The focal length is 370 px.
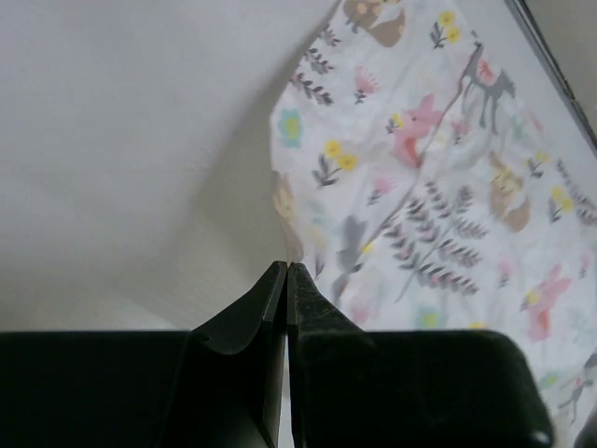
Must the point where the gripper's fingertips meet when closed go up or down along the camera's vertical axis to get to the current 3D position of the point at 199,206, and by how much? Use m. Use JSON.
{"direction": "up", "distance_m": 0.030}

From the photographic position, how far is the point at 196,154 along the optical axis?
0.713ft

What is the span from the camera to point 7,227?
0.175 metres

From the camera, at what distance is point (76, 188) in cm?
18.8

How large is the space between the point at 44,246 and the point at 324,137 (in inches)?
7.12

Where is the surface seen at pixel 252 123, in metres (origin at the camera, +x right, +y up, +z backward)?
(-0.031, 0.068, -0.234)

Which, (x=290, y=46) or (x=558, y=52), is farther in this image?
(x=558, y=52)

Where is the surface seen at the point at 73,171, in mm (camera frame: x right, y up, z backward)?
(-118, 30, -188)

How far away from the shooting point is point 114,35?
19.6 centimetres

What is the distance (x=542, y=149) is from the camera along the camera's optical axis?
1.318 feet

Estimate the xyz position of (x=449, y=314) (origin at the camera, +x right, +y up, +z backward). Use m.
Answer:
(0.124, -0.071, -0.304)

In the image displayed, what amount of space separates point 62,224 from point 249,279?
0.352 feet

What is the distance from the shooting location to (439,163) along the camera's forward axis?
0.316 metres

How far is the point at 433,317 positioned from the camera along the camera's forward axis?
30.4 cm

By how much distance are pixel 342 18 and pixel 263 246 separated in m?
0.178

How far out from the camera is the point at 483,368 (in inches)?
1.24

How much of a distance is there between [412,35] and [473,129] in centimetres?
10.4

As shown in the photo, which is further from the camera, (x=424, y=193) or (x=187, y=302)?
(x=424, y=193)

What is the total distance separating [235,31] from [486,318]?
0.313m

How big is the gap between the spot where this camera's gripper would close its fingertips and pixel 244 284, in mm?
90

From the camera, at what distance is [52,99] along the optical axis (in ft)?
0.601

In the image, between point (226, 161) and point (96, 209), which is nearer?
point (96, 209)

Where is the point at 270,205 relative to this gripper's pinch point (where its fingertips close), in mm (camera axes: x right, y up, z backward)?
(-14, 32, -91)

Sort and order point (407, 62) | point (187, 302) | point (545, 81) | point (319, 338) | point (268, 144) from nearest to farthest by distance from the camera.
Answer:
point (319, 338) → point (187, 302) → point (268, 144) → point (407, 62) → point (545, 81)

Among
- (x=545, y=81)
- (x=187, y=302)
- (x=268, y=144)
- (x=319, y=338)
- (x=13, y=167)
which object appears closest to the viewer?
(x=319, y=338)

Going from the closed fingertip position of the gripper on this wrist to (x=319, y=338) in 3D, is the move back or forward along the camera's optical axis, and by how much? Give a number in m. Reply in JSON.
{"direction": "back", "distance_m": 0.116}

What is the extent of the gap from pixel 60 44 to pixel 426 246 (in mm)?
279
